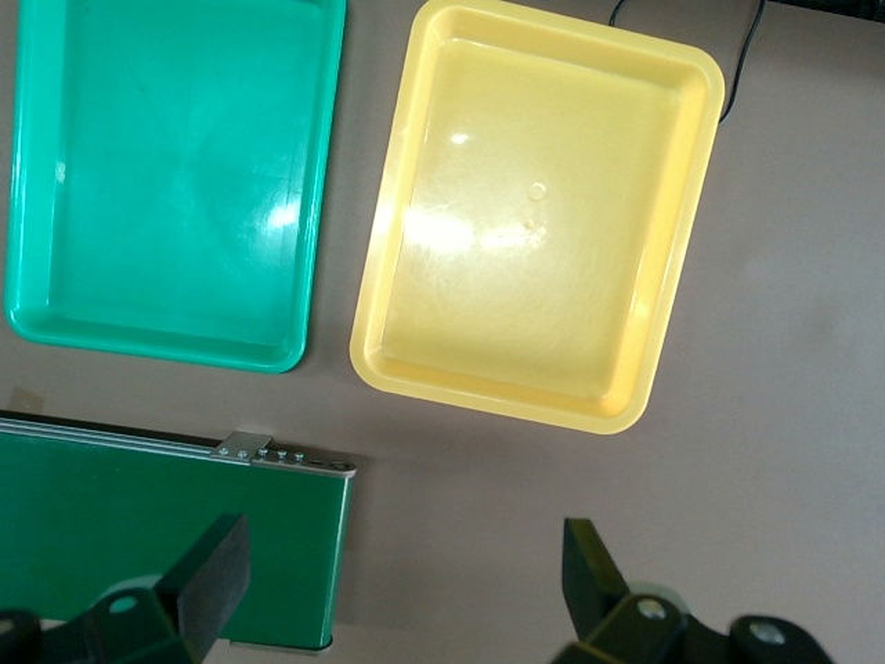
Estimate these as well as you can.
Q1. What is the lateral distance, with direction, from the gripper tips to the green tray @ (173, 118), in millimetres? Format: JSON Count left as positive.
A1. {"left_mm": 221}

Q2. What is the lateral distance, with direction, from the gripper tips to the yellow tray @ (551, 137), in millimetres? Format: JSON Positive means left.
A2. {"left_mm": -106}

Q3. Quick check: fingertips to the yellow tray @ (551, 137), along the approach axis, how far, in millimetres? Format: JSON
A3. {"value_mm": 328}

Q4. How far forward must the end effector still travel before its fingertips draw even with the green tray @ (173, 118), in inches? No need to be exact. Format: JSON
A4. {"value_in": 13}

